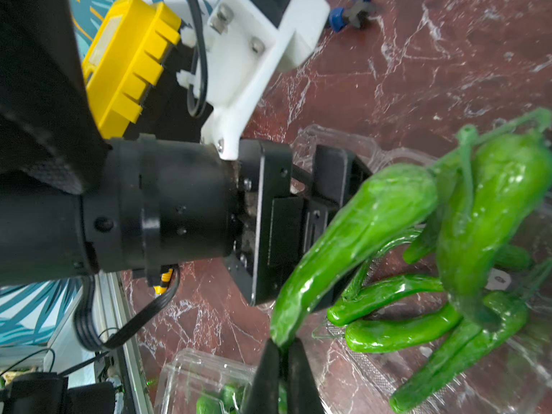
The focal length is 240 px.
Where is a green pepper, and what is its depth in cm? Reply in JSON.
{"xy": [471, 342], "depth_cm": 15.2}
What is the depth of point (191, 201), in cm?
10.2
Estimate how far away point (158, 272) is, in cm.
10.7
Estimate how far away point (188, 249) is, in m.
0.11
